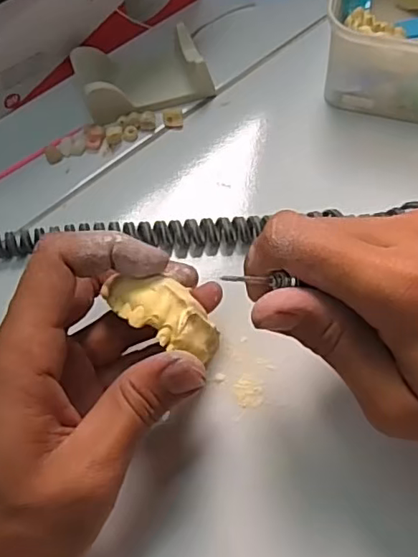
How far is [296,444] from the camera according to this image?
0.28 metres

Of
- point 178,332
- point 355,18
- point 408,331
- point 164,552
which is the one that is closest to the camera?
point 408,331

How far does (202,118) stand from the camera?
0.38 metres

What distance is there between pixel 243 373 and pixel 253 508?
6.3cm

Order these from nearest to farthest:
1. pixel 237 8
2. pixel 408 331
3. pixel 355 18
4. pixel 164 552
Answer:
1. pixel 408 331
2. pixel 164 552
3. pixel 355 18
4. pixel 237 8

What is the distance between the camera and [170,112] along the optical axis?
0.37 meters

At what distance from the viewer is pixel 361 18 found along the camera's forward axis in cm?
36.1

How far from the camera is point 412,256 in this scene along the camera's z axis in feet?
0.68

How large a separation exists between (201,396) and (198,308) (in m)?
0.07

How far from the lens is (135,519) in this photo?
0.27 metres

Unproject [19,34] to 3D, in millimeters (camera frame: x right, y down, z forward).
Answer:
(-120, -155, 325)

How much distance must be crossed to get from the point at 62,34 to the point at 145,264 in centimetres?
21.0

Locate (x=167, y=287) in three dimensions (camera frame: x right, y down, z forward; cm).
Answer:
(-1.8, 0.3, 23.6)

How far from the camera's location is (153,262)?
0.23 metres

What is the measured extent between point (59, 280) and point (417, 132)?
0.903ft

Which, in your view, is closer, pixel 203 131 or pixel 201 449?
pixel 201 449

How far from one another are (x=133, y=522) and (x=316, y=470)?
0.292 feet

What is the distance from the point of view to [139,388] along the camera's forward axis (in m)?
0.23

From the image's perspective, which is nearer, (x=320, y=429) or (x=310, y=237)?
(x=310, y=237)

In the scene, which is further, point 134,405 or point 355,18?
point 355,18

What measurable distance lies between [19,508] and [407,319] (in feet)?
0.50

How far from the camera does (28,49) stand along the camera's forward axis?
338mm

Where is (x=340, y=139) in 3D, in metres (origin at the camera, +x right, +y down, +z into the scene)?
(0.089, -0.096, 0.377)
